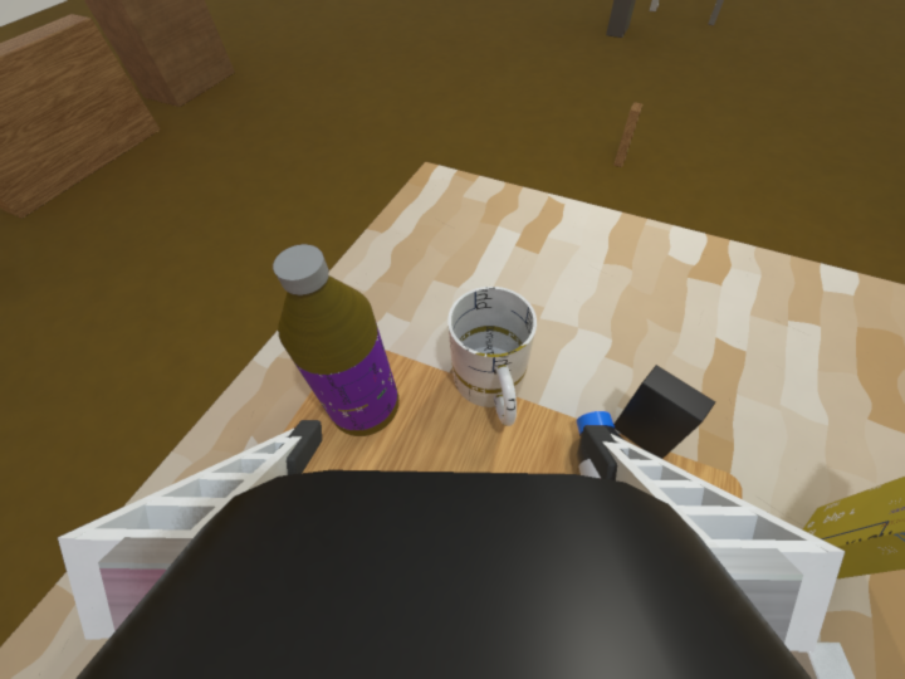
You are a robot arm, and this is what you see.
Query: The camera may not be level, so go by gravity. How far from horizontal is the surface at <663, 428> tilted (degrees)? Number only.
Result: 90
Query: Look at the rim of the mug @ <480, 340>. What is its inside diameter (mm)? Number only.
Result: 69
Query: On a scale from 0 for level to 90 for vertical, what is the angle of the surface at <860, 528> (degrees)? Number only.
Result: 90
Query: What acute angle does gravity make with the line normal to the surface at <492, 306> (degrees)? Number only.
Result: 90
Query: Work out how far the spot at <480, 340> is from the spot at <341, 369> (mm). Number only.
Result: 174
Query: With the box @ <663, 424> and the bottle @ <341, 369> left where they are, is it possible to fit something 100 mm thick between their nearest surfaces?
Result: yes
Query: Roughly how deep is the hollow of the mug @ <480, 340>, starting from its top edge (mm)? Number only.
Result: 90
